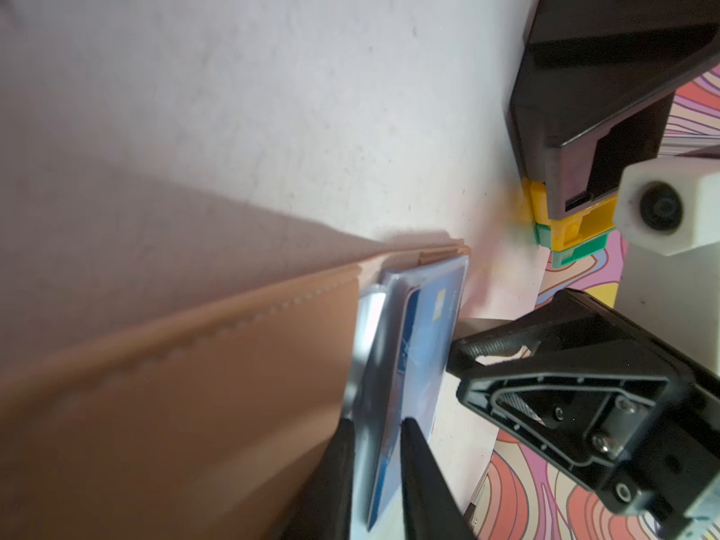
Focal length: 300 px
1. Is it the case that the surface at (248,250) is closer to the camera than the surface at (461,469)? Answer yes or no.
yes
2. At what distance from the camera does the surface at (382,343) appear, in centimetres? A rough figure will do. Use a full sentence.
The depth of the surface at (382,343) is 9 centimeters.
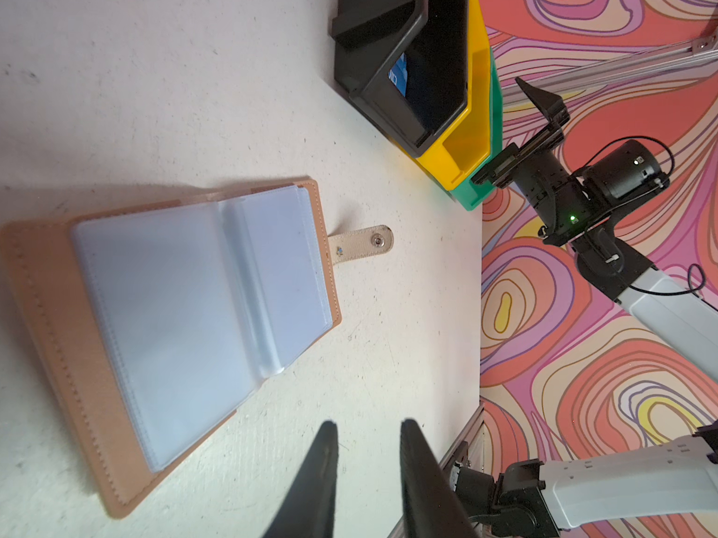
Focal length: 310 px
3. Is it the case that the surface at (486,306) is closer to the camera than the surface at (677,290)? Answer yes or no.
no
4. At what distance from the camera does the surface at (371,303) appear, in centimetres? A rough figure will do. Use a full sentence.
The depth of the surface at (371,303) is 30 centimeters.
